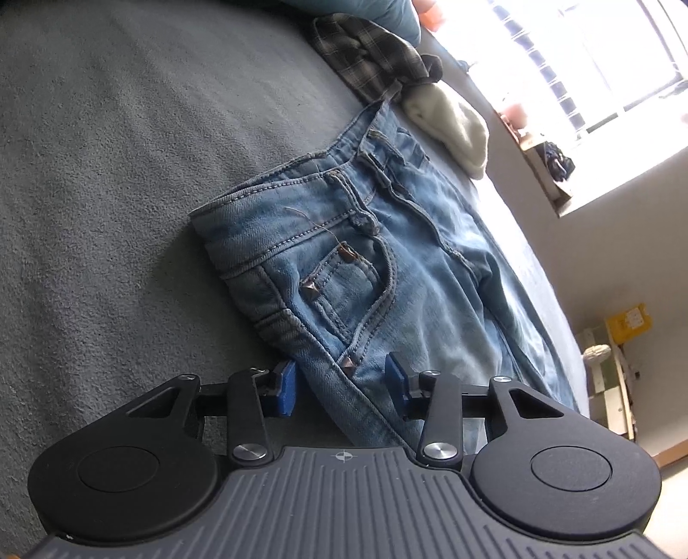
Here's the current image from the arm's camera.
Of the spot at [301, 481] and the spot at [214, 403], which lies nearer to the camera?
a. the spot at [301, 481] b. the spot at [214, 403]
a
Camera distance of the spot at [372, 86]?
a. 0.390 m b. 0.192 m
a
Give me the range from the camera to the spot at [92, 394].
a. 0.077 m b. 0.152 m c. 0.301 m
a
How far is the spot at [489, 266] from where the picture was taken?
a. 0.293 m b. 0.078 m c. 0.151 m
a
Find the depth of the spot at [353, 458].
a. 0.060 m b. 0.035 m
a
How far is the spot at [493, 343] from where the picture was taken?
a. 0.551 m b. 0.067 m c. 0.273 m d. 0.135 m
c
